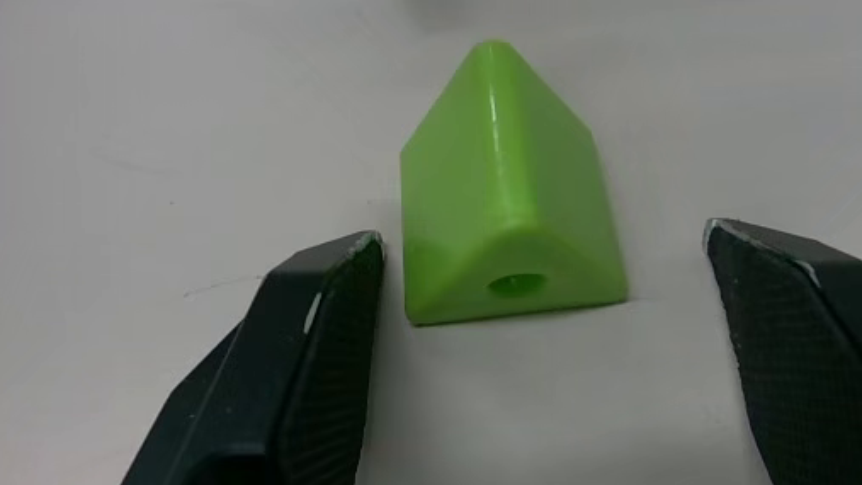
1. Would a ruler show the lime green block as wider than 2 centimeters? Reply YES or NO.
YES
2. For this image, determine the depth of the lime green block. Use centimetres.
Somewhere near 8.1 centimeters.
